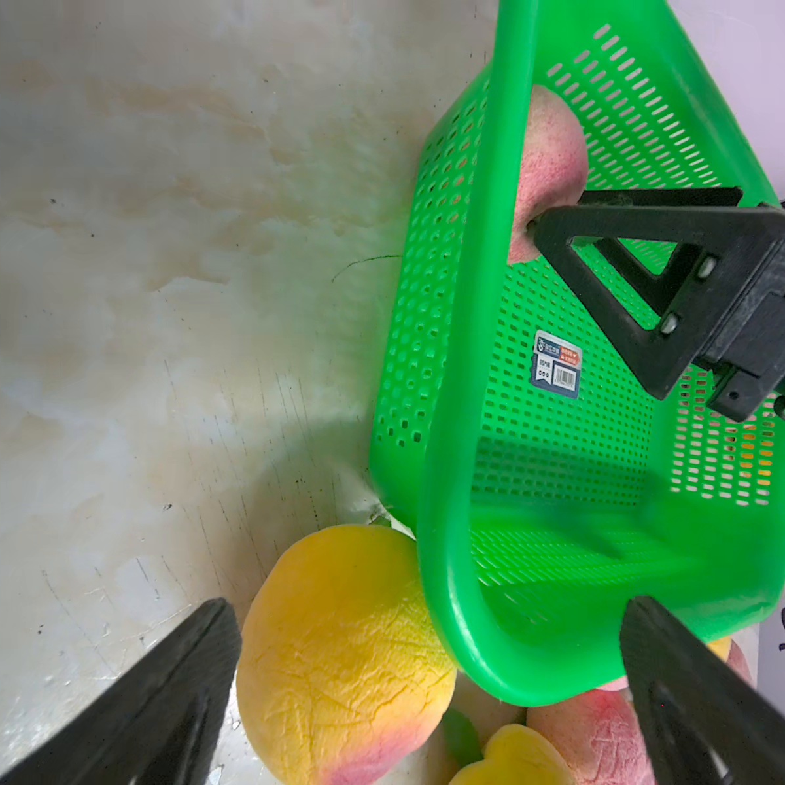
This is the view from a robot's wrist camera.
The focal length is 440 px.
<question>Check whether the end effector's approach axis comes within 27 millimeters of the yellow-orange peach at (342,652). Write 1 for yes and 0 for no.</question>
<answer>0</answer>
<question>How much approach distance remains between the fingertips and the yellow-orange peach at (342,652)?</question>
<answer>19 millimeters</answer>
